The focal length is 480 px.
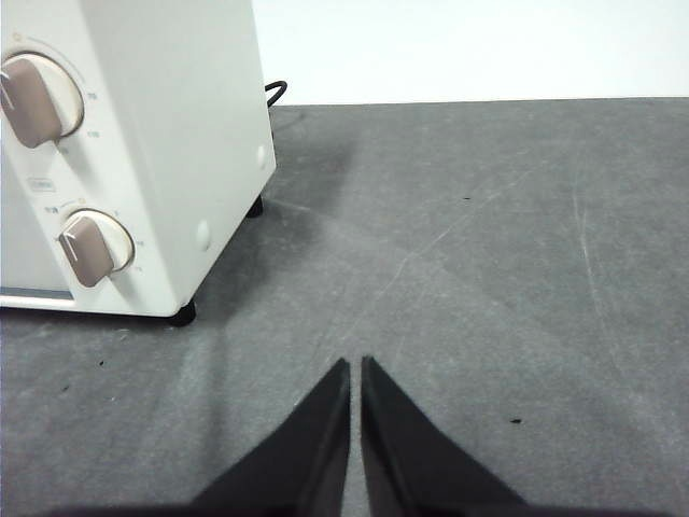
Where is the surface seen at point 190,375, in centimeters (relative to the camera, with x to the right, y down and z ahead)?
(-9.2, 6.7, 27.6)

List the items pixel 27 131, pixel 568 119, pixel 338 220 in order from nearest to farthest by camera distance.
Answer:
pixel 27 131, pixel 338 220, pixel 568 119

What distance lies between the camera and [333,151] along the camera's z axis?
1.781 ft

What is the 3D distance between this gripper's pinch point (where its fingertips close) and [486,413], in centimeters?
14.8

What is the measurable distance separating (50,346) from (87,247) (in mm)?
102

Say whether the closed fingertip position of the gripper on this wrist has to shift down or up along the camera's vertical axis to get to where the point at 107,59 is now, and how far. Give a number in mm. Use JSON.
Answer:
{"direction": "up", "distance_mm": 112}

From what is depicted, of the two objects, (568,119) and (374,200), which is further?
(568,119)

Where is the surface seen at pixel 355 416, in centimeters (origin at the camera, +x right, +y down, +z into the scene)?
(0.1, 8.1, 24.8)

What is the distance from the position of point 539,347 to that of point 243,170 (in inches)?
9.19

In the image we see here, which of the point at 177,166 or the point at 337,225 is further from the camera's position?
the point at 337,225

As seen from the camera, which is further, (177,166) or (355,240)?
(355,240)

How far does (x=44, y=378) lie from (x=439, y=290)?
245mm

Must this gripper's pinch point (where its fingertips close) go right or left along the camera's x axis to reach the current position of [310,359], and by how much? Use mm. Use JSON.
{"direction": "left", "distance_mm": 26}

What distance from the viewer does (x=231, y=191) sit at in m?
0.34

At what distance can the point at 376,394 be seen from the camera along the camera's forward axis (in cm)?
9.9

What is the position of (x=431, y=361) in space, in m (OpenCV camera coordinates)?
(0.045, 0.060, 0.277)

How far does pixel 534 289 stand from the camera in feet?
1.07

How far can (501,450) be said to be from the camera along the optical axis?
22.9 centimetres

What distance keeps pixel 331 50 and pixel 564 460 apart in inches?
22.44

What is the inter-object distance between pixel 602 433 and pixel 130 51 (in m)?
0.28

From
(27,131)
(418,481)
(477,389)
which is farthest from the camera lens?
(477,389)

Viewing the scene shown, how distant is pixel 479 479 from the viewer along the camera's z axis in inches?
2.79

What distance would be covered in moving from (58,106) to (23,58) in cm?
2.2

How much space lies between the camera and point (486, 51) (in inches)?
24.55

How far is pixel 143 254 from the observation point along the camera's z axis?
25.5cm

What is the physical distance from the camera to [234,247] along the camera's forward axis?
0.39 metres

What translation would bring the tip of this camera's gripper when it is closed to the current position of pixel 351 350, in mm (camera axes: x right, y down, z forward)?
(-2, 26, 164)
